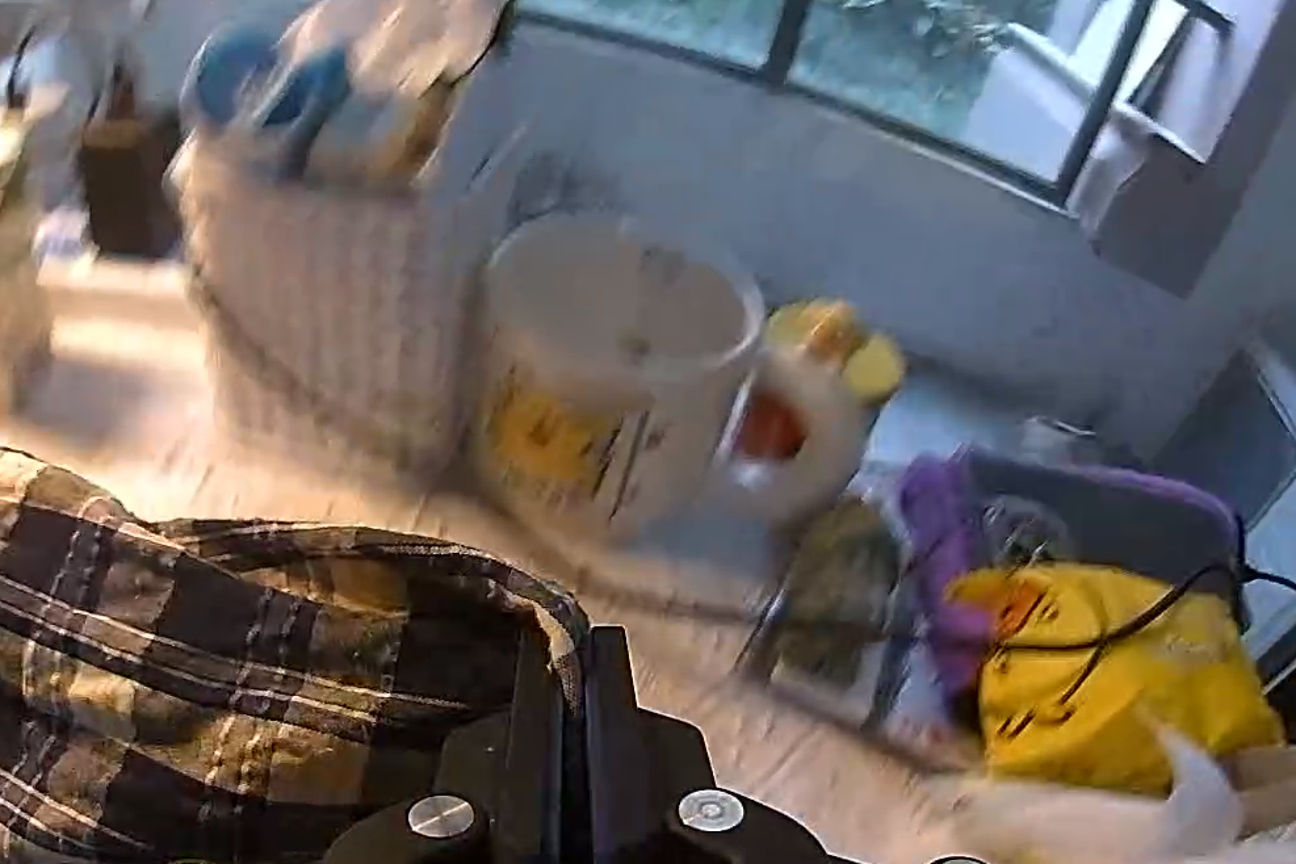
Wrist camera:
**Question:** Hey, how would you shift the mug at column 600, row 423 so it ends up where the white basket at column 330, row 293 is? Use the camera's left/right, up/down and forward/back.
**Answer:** Left by 8.6 centimeters / up by 4.1 centimeters / back by 1.7 centimeters

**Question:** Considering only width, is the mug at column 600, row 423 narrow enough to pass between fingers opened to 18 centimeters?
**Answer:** Yes

